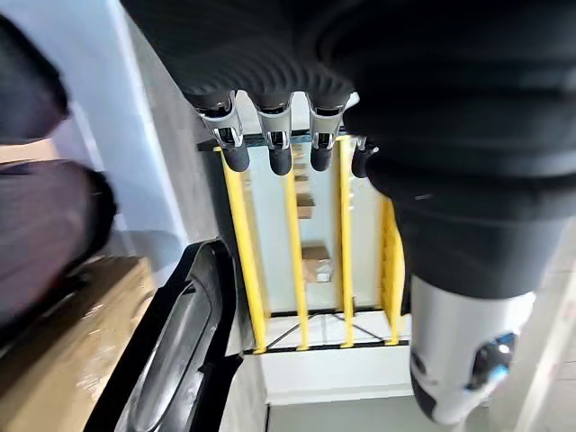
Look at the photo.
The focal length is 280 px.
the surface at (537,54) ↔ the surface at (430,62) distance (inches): 0.6
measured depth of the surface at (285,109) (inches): 5.7
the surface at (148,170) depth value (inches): 14.1
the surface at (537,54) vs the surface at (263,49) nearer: surface at (537,54)
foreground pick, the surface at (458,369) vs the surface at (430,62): surface at (430,62)
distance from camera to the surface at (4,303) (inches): 8.7
